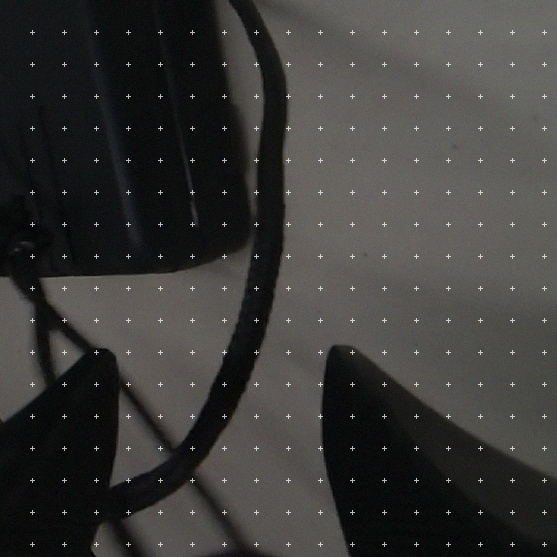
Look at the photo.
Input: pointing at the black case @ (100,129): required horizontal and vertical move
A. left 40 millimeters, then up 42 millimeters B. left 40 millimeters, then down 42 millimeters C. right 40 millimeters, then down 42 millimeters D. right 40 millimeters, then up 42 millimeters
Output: A
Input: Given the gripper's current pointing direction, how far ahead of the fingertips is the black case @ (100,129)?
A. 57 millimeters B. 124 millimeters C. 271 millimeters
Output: B
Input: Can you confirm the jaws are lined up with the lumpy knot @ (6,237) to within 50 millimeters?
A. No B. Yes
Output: A
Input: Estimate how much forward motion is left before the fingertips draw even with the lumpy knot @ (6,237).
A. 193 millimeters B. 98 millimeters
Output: A
